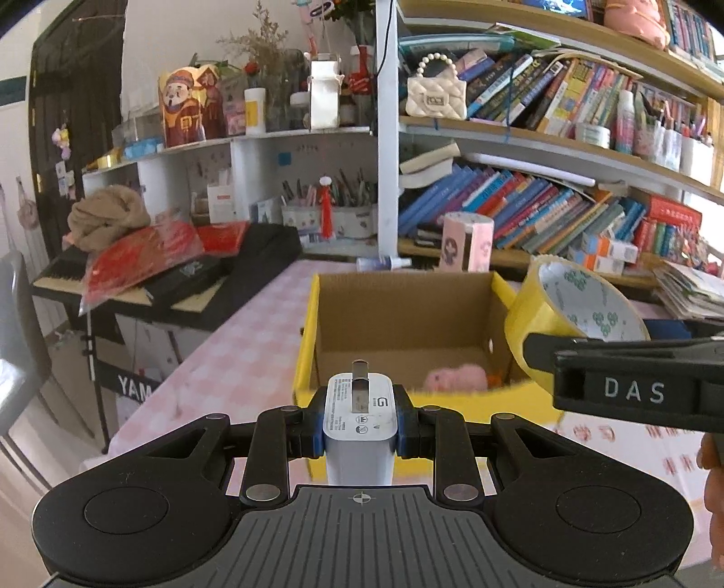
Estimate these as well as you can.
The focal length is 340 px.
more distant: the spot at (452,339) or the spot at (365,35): spot at (365,35)
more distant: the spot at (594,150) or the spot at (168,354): spot at (168,354)
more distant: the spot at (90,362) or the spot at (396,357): spot at (90,362)
